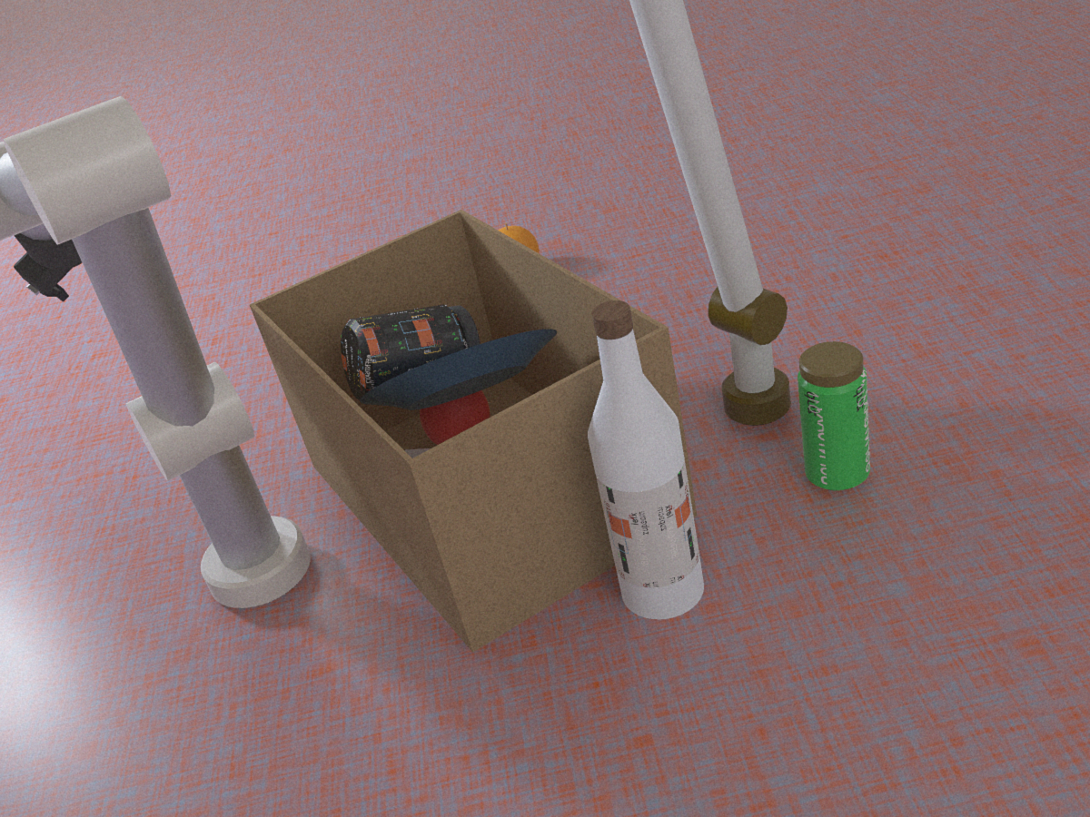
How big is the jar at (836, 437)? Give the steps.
True size ≈ 14.6 cm
Opposite edges: (829, 341), (840, 490)
Apparent size = √((840 - 829)² + (490 - 341)²) = 149 px
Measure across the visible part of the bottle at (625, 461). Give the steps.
True size ≈ 7.3 cm
Opposite edges: (594, 468), (682, 451)
Apparent size = √((682 - 594)² + (468 - 451)²) = 90 px
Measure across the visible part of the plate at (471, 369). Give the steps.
True size ≈ 17.7 cm
Opposite edges: (375, 404), (546, 343)
Apparent size = √((546 - 375)² + (404 - 343)²) = 182 px
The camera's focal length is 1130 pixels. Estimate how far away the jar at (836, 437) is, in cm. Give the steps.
Depth = focal length · true size / apparent size = 1130 · 14.6 / 149 = 110.7 cm
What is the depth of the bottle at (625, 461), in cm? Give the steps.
Depth = focal length · true size / apparent size = 1130 · 7.3 / 90 = 91.7 cm
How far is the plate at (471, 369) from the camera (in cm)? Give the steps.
Depth = focal length · true size / apparent size = 1130 · 17.7 / 182 = 109.9 cm
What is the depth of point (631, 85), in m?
2.106
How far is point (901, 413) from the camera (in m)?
1.178
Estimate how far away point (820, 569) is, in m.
1.021
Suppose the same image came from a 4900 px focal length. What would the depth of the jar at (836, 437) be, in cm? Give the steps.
Depth = focal length · true size / apparent size = 4900 · 14.6 / 149 = 480.1 cm
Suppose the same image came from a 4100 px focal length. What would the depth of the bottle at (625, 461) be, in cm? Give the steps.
Depth = focal length · true size / apparent size = 4100 · 7.3 / 90 = 332.6 cm
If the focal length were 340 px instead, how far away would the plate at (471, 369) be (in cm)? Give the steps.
Depth = focal length · true size / apparent size = 340 · 17.7 / 182 = 33.1 cm
